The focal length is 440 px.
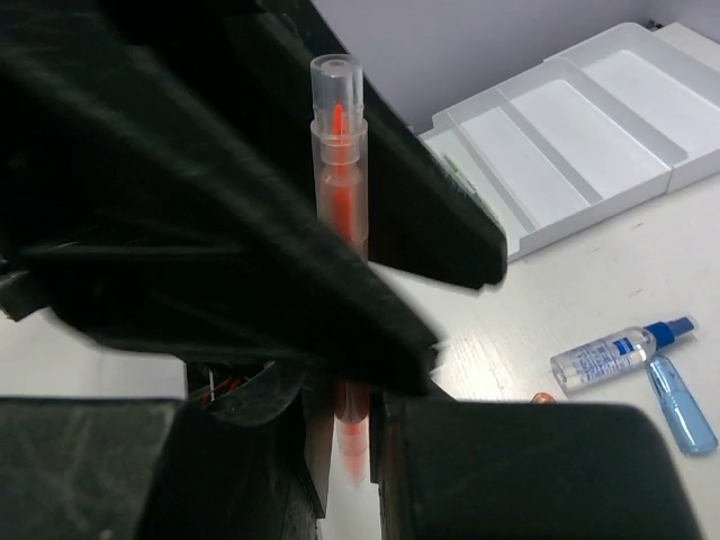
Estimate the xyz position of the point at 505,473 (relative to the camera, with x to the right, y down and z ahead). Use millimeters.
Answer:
(9, 14, 31)

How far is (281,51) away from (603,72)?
70.0 cm

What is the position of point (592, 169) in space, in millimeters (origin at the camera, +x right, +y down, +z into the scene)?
(276, -121, 544)

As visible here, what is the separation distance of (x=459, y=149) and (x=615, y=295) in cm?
30.0

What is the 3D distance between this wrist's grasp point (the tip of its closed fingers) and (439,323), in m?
0.361

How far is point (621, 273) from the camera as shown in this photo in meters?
0.462

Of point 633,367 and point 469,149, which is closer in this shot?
point 633,367

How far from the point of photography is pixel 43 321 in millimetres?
710

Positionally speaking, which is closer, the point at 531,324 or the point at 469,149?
the point at 531,324

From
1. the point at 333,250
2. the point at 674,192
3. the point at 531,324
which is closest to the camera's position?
the point at 333,250

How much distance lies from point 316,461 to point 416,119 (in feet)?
2.305

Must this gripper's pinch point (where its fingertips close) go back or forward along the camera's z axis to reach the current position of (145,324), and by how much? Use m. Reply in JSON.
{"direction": "back", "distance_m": 0.055}

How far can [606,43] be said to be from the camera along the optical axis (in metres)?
0.638

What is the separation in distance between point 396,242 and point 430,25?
2.044ft

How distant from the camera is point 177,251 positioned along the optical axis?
0.261 feet

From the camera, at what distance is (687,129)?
21.05 inches

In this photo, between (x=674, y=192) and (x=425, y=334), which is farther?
(x=674, y=192)

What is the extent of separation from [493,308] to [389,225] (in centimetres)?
41.9

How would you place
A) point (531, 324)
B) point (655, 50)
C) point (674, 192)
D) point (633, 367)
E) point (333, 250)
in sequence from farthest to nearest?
point (655, 50), point (674, 192), point (531, 324), point (633, 367), point (333, 250)

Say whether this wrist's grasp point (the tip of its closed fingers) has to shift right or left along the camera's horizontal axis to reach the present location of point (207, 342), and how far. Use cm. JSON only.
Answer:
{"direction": "left", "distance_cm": 2.6}

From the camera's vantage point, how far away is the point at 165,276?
0.091m

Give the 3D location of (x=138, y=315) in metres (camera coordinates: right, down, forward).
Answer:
(-0.050, 0.011, 0.096)

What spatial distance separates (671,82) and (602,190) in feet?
0.694

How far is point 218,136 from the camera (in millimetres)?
67

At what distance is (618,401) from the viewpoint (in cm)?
39.7

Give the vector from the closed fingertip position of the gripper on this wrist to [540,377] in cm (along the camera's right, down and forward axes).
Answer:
(17.3, 8.9, 28.0)

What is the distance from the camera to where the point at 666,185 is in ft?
1.594
